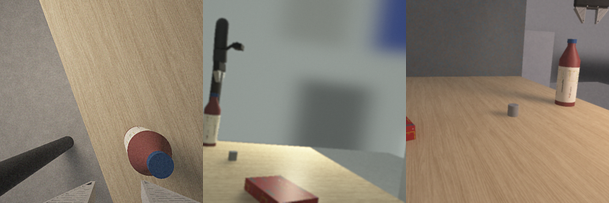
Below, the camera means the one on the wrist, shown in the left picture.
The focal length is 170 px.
does the bottle near 144,148 exceed 10 centimetres in distance from the camera
Write 1 for yes and 0 for no. Answer: 1
In this picture, how far from the camera is the point at 49,72? Roughly is fine. Use a full sentence. Answer: The picture puts the point at 49,72 at a depth of 127 centimetres.
Given 60 centimetres, is the point at 51,38 nearer the camera than that? Write 1 for yes and 0 for no. Answer: 0
Can you tell me whether the point at 103,184 or the point at 172,49 is closer to the camera? Use a full sentence. Answer: Depth-wise, of the point at 103,184 and the point at 172,49, the nearer is the point at 172,49.
Let me check the distance from the point at 43,198 to the bottle near 144,148. Roughly is fine. Use a full sentence. Answer: The point at 43,198 and the bottle near 144,148 are 123 centimetres apart.
By how much does the camera's distance to the point at 43,198 exceed its distance to the point at 107,37? Roughly is fine. Use a full sentence. Answer: Compared with the point at 107,37, the point at 43,198 is farther from the lens by 75 centimetres.
Work out how far the point at 158,82 is from the camera's viewpoint. Roughly is fine. Use a full sentence. Answer: The camera's distance to the point at 158,82 comes out to 42 centimetres.
